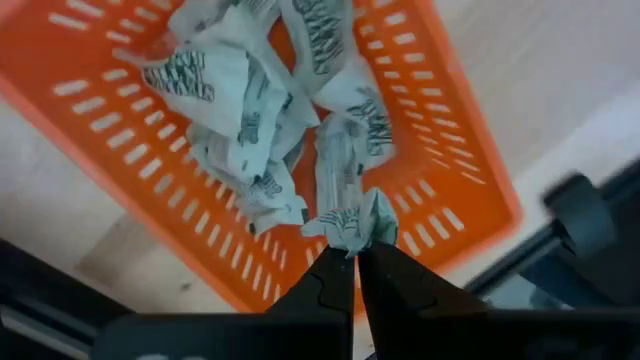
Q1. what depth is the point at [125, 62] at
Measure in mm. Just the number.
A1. 127

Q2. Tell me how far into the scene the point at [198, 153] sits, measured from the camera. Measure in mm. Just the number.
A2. 138

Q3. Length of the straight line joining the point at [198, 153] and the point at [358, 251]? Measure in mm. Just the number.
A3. 85

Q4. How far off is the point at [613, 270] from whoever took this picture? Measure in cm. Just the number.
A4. 21.5

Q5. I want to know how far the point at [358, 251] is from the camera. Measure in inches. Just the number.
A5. 3.6

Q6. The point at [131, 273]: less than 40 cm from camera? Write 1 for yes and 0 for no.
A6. 1

